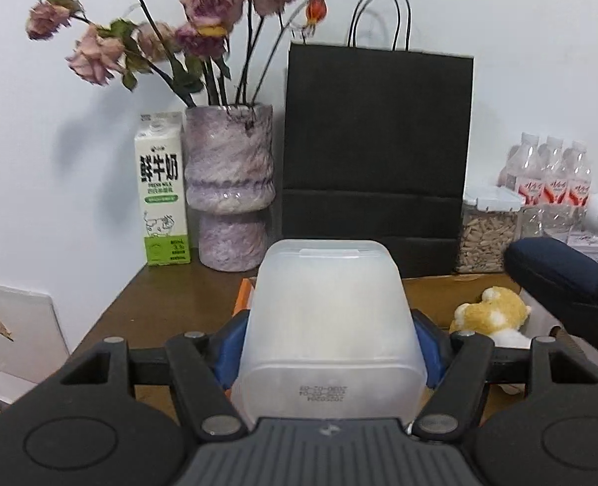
Given the milk carton at (163, 192) and the blue case at (576, 275), the farther one from the lens is the milk carton.
Looking through the camera, the brown table at (146, 305) is about 458 mm away.
In the comparison between the frosted white plastic box at (328, 324) and the black paper bag at (379, 151), the closer to the camera is the frosted white plastic box.
